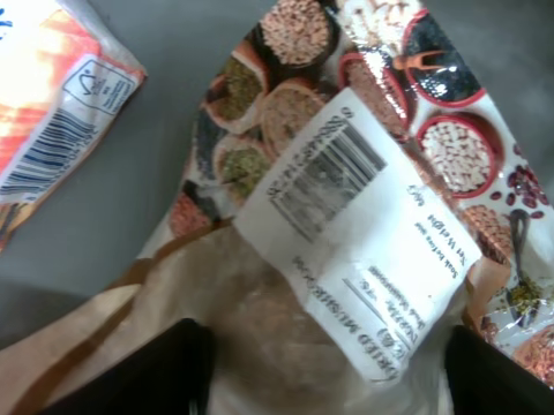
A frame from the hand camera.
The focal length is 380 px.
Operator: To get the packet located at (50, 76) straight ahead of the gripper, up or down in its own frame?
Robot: Up
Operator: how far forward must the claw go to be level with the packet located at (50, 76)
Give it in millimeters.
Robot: 17 millimeters
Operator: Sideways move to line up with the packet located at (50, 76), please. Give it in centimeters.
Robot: Left 6.1 centimeters
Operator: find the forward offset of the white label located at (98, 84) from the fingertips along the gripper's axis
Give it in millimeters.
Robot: 25 millimeters
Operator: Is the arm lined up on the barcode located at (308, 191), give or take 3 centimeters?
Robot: No
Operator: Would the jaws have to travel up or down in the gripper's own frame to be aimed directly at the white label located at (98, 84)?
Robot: Up
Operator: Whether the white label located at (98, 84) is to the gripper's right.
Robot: No
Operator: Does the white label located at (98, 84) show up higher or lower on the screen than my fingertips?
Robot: Higher
